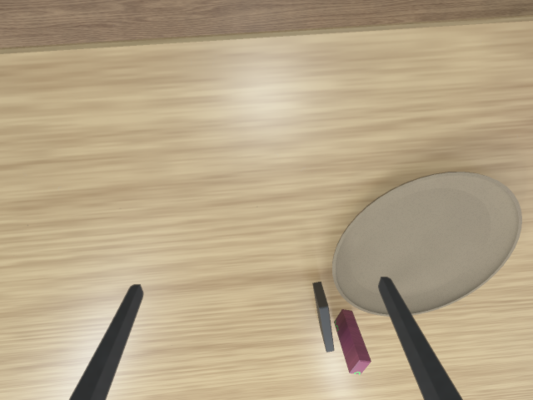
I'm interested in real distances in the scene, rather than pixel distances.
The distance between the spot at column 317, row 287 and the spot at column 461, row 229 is 12.6 cm.
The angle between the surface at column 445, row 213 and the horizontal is 0 degrees.
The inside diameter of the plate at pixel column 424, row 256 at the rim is 14.6 cm.
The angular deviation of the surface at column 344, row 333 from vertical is 0 degrees.
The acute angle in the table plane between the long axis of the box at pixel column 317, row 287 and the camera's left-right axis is 79 degrees.
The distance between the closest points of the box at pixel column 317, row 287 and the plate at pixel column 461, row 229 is 1.1 cm.
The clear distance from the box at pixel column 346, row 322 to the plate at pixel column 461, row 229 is 1.3 cm.
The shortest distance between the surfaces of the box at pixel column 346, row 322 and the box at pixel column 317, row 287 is 0.7 cm.
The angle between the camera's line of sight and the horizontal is 58 degrees.
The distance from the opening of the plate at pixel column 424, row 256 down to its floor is 0.9 cm.
